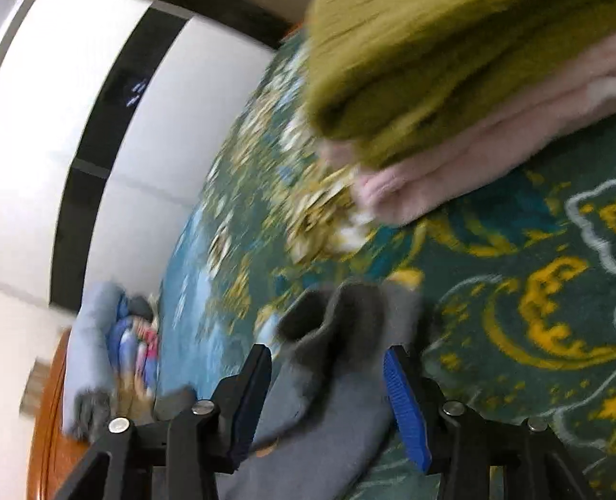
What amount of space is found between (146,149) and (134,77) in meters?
0.465

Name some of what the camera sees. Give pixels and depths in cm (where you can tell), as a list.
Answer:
- folded olive-green knit (438,42): 9.8 cm
- folded pink fleece (486,162): 14.8 cm
- white wardrobe (54,128)

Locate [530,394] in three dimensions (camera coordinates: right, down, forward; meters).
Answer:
(0.107, 0.068, 0.099)

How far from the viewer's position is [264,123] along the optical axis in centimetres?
75.4

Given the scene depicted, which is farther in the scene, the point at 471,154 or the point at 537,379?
the point at 471,154

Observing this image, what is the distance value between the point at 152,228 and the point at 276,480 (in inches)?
70.61

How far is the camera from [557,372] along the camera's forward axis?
0.299 feet

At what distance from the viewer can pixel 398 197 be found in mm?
196

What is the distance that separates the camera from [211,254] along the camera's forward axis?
0.738m

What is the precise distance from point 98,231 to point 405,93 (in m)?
1.984

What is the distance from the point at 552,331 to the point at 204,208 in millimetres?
1147

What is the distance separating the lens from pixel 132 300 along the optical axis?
1.368 meters

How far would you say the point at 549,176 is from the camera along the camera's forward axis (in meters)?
0.122

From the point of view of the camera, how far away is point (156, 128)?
147.3 cm

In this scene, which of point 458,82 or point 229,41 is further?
point 229,41

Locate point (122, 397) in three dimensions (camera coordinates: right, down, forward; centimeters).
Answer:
(-74.9, 56.5, 89.6)

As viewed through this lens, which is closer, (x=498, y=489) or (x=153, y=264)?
(x=498, y=489)

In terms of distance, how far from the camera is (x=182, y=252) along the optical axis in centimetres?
126.0
